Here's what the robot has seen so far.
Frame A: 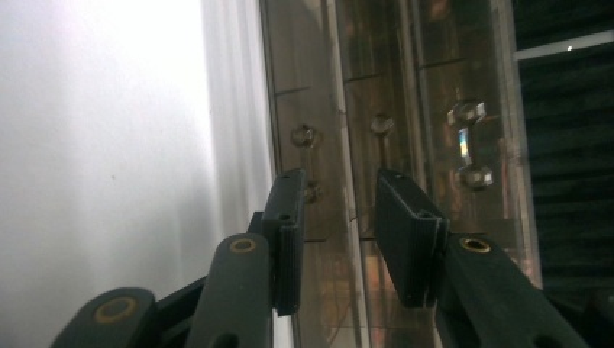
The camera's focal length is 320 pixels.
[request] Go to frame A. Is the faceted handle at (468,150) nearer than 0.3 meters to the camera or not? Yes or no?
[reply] Yes.
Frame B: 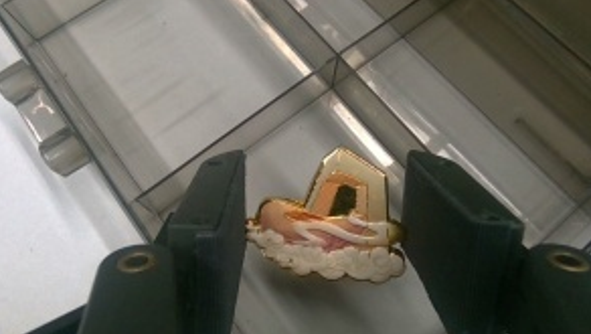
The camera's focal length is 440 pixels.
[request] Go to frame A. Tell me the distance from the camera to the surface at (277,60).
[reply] Approximately 0.151 meters.
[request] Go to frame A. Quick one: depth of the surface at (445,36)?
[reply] Approximately 0.129 meters.
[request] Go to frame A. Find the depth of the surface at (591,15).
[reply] Approximately 1.493 meters.
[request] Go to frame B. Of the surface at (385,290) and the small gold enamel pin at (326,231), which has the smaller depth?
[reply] The small gold enamel pin at (326,231).
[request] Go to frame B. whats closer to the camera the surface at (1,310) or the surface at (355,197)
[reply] The surface at (355,197).
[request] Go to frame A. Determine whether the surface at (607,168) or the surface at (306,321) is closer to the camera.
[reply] The surface at (306,321).
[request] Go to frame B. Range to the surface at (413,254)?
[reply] Approximately 0.090 meters.
